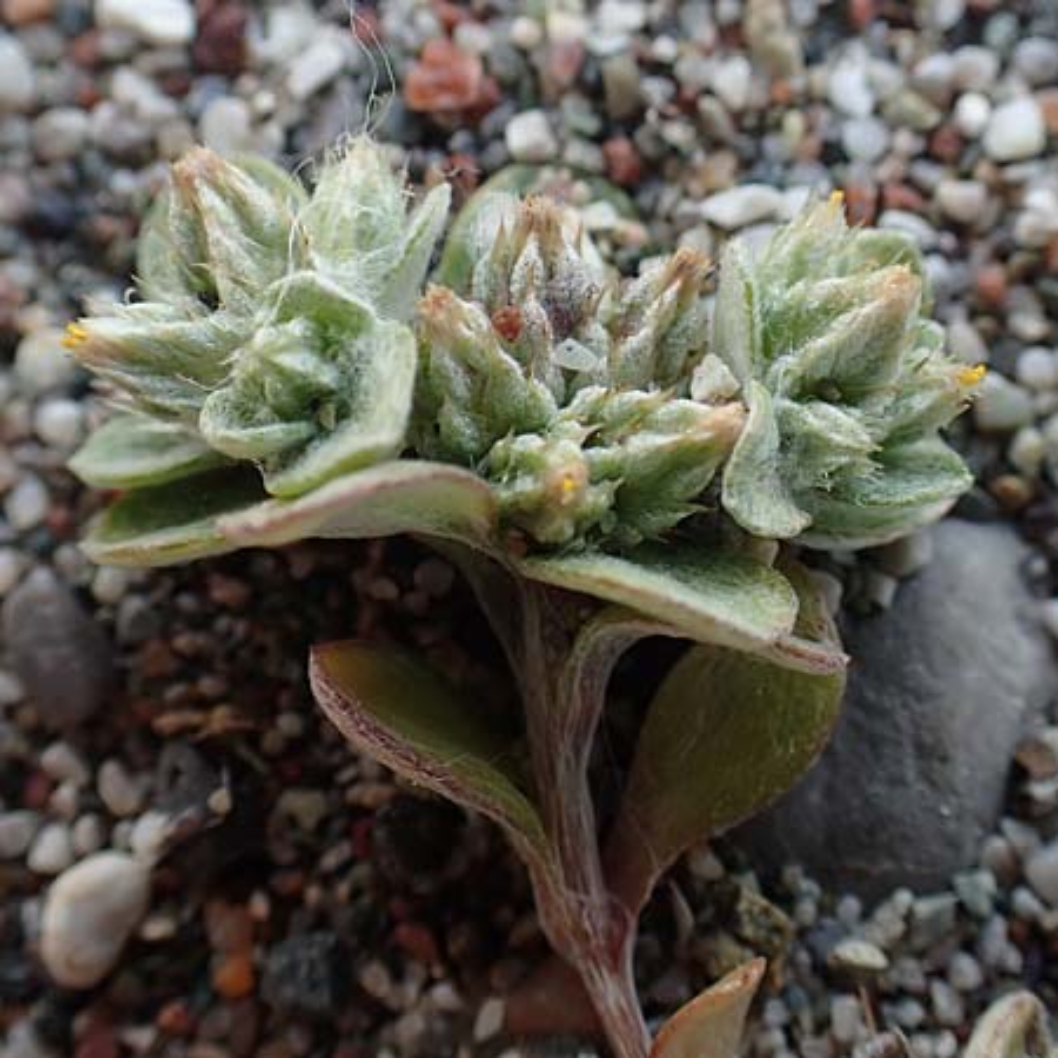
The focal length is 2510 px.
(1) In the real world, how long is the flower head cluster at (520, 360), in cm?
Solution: approx. 2.4 centimetres
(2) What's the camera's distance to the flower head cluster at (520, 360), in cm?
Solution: approx. 6.8 centimetres
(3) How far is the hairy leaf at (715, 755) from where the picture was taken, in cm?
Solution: approx. 7.5 centimetres
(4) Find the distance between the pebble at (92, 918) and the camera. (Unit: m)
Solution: approx. 0.080 metres
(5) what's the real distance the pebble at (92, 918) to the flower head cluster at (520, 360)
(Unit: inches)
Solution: approx. 1.0 inches
